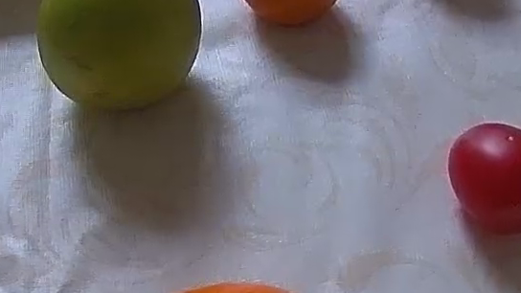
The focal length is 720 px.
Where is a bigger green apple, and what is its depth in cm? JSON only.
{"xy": [119, 23], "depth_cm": 20.1}
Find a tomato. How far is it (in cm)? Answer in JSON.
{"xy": [505, 176], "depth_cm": 18.7}
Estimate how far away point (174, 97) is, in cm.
23.3
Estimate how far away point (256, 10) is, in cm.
24.7
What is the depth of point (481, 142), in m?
0.194
